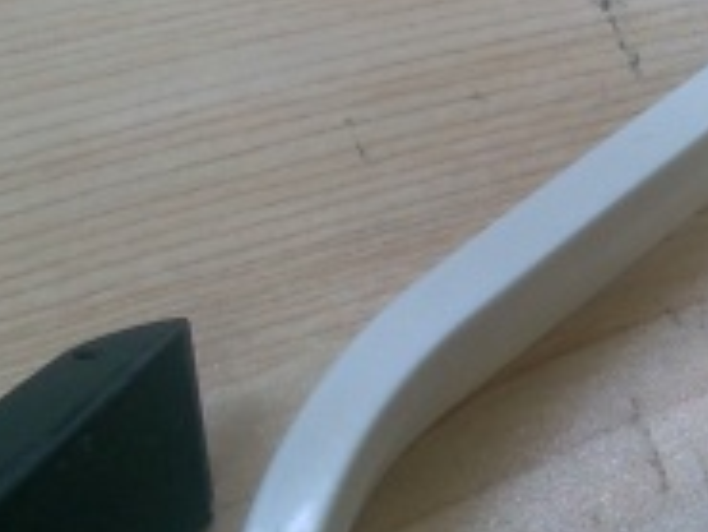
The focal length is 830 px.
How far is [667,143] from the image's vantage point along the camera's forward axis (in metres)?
0.080

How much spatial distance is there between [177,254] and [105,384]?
46mm

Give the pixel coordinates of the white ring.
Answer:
(610, 204)

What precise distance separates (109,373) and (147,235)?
0.047 m

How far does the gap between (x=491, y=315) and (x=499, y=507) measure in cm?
2.7

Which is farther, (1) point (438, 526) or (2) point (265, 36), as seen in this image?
(2) point (265, 36)

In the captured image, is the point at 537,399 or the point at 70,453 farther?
the point at 537,399

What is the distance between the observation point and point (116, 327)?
0.378 ft

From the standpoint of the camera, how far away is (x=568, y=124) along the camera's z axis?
0.118 m

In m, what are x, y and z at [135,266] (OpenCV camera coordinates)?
(-0.028, 0.000, 0.119)

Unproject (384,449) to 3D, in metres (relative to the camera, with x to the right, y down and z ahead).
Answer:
(0.003, 0.018, 0.082)

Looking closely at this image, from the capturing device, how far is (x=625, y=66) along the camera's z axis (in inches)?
4.78

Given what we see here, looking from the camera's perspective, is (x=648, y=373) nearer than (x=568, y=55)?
Yes

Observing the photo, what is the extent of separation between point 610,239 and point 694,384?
2.6 cm

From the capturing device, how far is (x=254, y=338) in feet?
0.364

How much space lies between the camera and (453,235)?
113 millimetres

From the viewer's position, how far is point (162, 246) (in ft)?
0.394

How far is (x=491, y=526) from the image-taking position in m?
0.093
